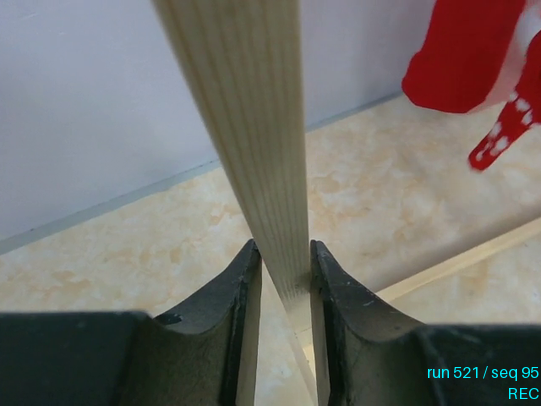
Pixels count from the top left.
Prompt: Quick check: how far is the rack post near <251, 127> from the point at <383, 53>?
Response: Close to 428 mm.

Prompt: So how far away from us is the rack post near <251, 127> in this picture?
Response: Close to 63 mm.

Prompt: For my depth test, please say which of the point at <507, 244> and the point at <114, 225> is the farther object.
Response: The point at <114, 225>, by depth.

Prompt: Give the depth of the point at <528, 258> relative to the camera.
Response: I'd say 391 mm.

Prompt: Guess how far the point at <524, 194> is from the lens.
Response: It's about 420 mm away.

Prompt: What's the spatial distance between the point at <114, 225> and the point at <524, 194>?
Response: Somewhere around 499 mm.

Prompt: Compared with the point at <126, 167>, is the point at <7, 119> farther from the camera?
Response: No

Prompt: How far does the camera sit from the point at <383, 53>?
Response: Estimated at 432 mm.

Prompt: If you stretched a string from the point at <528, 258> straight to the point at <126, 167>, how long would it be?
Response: Approximately 475 mm.

